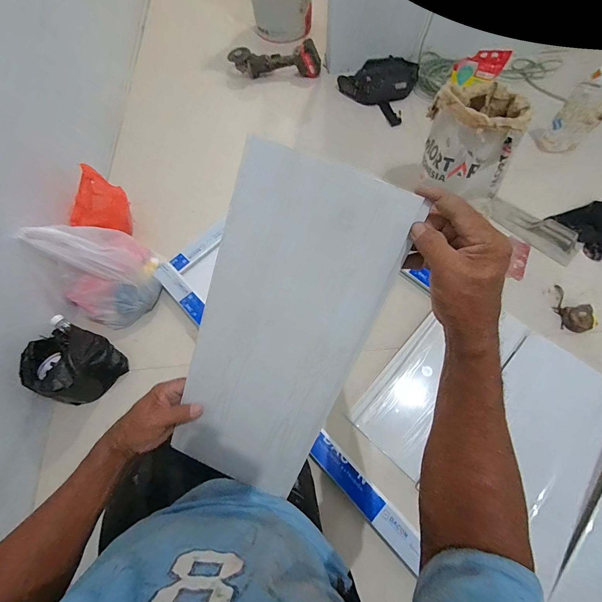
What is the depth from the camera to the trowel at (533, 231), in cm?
95.8
